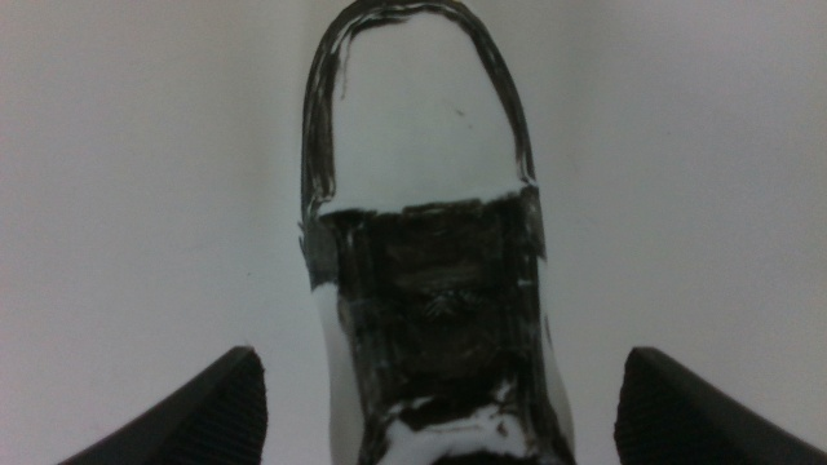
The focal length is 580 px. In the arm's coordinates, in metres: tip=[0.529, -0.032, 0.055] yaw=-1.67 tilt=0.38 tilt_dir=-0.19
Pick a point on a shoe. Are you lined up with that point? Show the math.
Shoe: pixel (433, 246)
Going straight down, the gripper lands at: (446, 386)
Error right in the image ≈ -0.004 m
Error up in the image ≈ 0.029 m
Image right, in the arm's axes = (cos(yaw), sin(yaw)) = (cos(-1.67), sin(-1.67)) = (-0.099, -0.995)
Image up, in the arm's axes = (-sin(yaw), cos(yaw)) = (0.995, -0.099)
Move = error right × image right + error up × image up = -0.004 × (-0.099, -0.995) + 0.029 × (0.995, -0.099) = (0.029, 0.001) m
Target = tip + move = (0.529, -0.032) + (0.029, 0.001) = (0.558, -0.031) m
Length of the move = √(0.029² + 0.001²) = 0.029 m
Lined up (within 0.02 m)? 0.029 ≥ 0.02, so no
